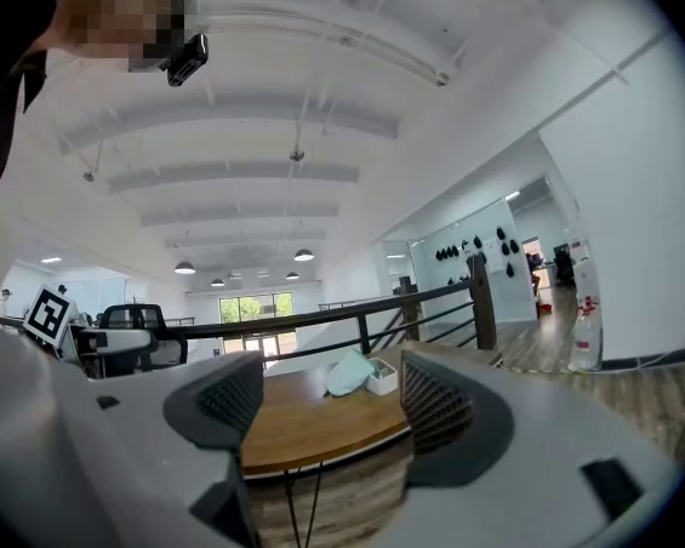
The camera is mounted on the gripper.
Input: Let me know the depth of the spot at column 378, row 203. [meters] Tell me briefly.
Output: Depth: 3.47 meters.
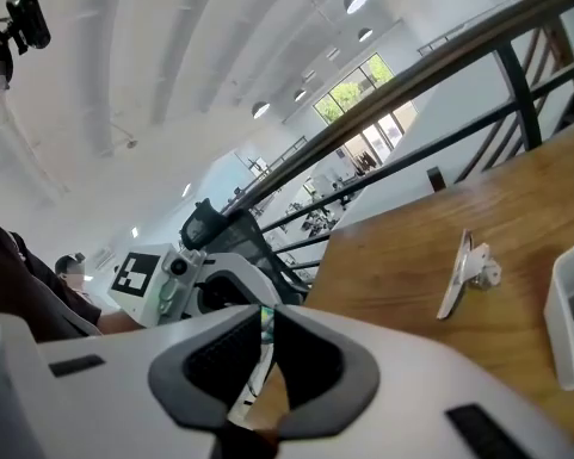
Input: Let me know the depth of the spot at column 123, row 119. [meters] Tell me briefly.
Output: Depth: 2.27 meters.
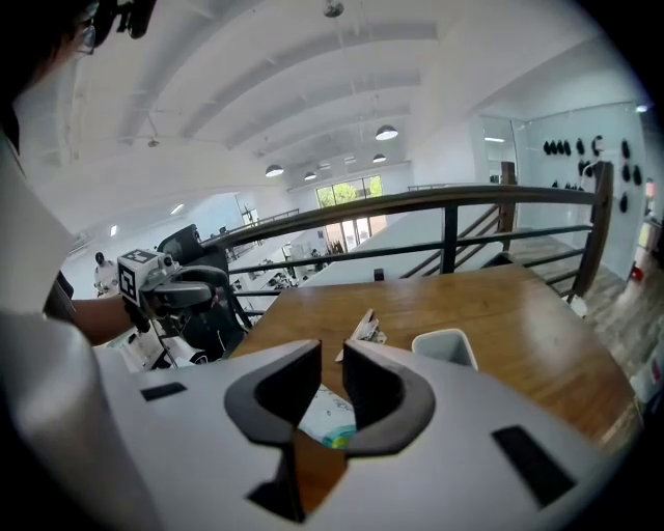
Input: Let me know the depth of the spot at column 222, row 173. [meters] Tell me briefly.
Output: Depth: 4.06 meters.
